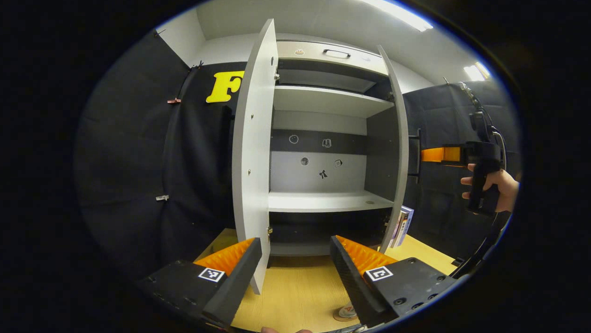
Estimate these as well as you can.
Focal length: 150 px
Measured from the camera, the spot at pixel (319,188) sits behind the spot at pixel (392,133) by 0.241m.
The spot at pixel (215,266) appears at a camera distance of 0.079m.
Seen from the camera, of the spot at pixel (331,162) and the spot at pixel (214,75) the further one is the spot at pixel (214,75).
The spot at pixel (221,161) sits 0.955m from the camera.
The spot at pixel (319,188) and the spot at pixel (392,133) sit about 0.473m from each other.
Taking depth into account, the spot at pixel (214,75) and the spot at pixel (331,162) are 1.205m apart.
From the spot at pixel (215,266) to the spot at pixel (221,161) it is 0.993m.
